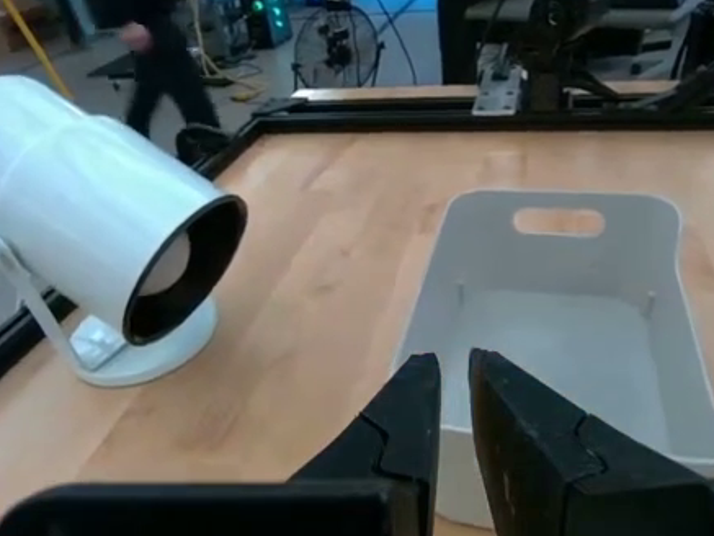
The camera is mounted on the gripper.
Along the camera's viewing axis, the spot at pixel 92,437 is 33.6 cm out.
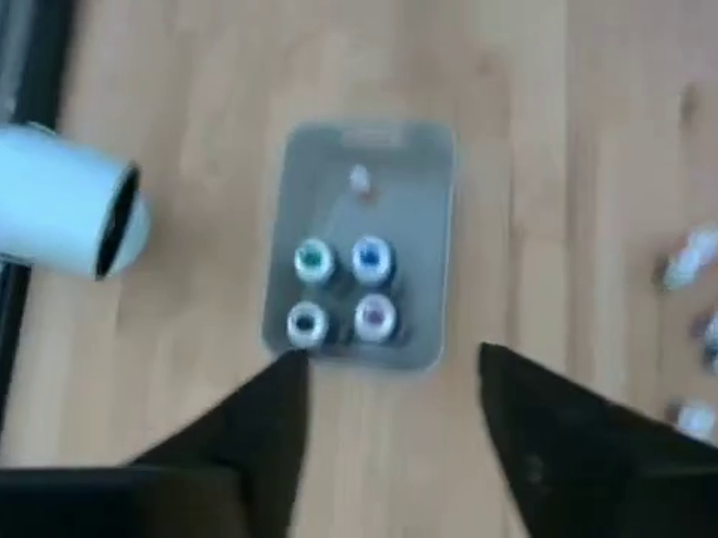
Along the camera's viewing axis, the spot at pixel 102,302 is 47.9 cm out.
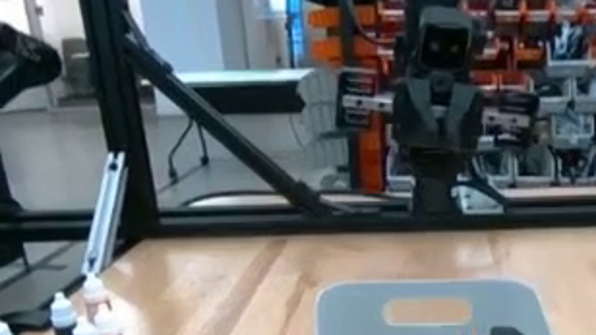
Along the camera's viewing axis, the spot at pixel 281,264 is 68.6 cm out.
